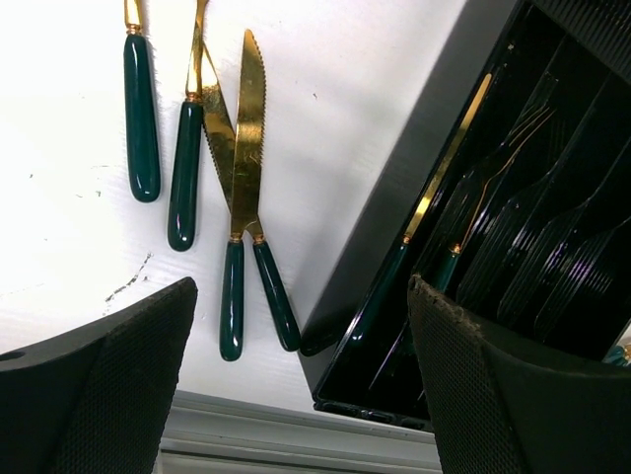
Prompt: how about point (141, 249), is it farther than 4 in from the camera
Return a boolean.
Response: true

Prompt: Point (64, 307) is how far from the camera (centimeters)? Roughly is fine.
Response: 22 cm.

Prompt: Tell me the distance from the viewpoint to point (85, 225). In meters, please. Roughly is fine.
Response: The depth is 0.21 m.

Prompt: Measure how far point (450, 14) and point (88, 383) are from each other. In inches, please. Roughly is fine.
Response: Around 10 in, point to point.

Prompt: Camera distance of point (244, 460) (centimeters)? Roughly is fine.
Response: I'd say 31 cm.

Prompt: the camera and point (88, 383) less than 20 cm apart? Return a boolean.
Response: true

